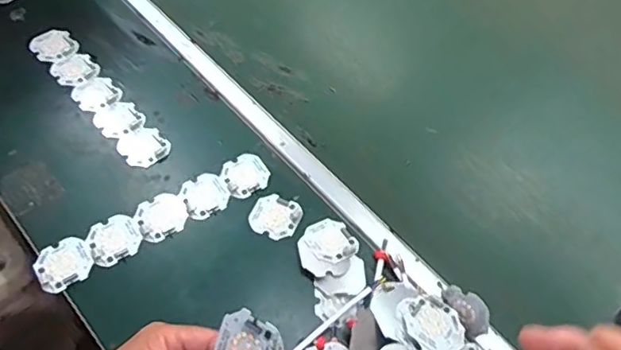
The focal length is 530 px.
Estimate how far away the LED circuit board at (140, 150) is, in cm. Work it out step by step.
Edge pixels: (116, 147), (171, 147)
True size ≈ 5.9 cm
Size in the image = 171 − 116 = 55 px
Distance from the camera = focal length × true size ÷ size in the image = 530 × 5.9 ÷ 55 = 56.9 cm
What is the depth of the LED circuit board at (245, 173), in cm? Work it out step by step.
Edge pixels: (226, 185), (265, 165)
True size ≈ 4.7 cm
Size in the image = √((265 − 226)² + (185 − 165)²) = 44 px
Distance from the camera = focal length × true size ÷ size in the image = 530 × 4.7 ÷ 44 = 56.6 cm
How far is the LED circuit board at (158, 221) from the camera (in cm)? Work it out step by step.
Edge pixels: (139, 227), (186, 205)
True size ≈ 5.1 cm
Size in the image = √((186 − 139)² + (227 − 205)²) = 52 px
Distance from the camera = focal length × true size ÷ size in the image = 530 × 5.1 ÷ 52 = 52.0 cm
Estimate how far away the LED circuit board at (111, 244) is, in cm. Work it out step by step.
Edge pixels: (91, 250), (139, 228)
True size ≈ 5.1 cm
Size in the image = √((139 − 91)² + (250 − 228)²) = 53 px
Distance from the camera = focal length × true size ÷ size in the image = 530 × 5.1 ÷ 53 = 51.0 cm
